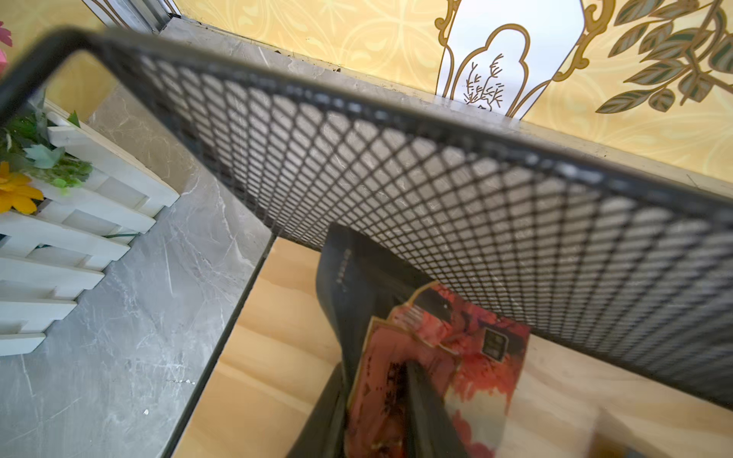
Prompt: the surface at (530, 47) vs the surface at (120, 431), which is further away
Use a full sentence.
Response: Of the surface at (530, 47) and the surface at (120, 431), the one sitting further away is the surface at (530, 47).

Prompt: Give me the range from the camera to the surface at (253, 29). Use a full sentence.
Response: The distance between the lens and the surface at (253, 29) is 38.2 cm.

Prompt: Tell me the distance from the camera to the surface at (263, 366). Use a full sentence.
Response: Looking through the camera, the surface at (263, 366) is about 10.0 cm away.

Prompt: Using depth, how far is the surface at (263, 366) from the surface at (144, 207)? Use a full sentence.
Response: The Euclidean distance from the surface at (263, 366) to the surface at (144, 207) measures 29.8 cm.

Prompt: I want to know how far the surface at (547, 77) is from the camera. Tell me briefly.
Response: The surface at (547, 77) sits 29.7 cm from the camera.

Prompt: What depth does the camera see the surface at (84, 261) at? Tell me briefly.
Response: The surface at (84, 261) is at a depth of 26.6 cm.

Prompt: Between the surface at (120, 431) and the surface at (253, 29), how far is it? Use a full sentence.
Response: The Euclidean distance from the surface at (253, 29) to the surface at (120, 431) measures 47.5 cm.

